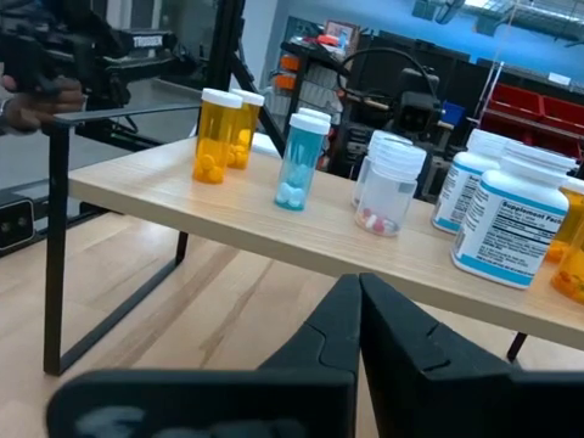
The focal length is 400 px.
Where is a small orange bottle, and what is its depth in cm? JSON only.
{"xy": [223, 104], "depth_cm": 25.5}
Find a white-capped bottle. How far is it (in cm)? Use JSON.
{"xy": [517, 208], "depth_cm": 22.9}
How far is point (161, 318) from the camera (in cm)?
35.2
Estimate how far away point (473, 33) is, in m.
3.59
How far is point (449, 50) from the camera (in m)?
3.53
